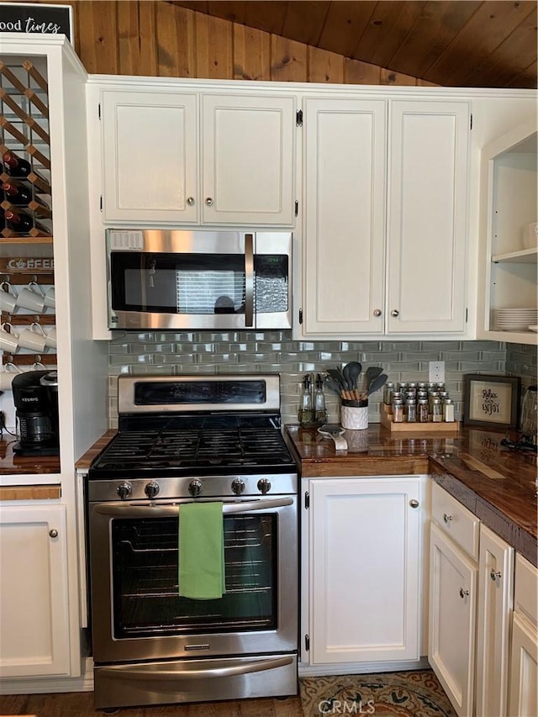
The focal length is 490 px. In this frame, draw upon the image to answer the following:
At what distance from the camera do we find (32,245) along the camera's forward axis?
6.96 ft

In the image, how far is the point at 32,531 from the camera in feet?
5.93

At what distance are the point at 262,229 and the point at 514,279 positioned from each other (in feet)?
3.68

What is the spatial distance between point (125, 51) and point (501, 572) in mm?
2514

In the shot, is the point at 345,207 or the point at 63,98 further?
the point at 345,207

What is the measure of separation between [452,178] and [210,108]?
3.52ft

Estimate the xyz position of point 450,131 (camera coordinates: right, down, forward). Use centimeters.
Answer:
(78, -98, 212)

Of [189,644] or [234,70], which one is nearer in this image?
[189,644]

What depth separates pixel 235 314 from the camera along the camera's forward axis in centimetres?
204

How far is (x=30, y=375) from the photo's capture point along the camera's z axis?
201cm

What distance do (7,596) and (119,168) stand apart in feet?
5.61

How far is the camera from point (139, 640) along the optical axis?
1.83 meters

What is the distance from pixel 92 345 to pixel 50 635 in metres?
1.12

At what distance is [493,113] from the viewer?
2131 millimetres

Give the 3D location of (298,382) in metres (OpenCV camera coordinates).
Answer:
(0.14, 0.12, 2.43)

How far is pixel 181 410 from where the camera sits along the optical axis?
233 cm

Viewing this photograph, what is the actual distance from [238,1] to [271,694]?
2.80 metres

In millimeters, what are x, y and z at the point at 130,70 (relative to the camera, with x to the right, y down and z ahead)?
(-628, -1310, 2234)

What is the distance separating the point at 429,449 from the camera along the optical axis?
1961mm

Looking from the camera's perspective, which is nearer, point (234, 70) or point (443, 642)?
point (443, 642)

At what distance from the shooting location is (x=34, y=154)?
1792 millimetres
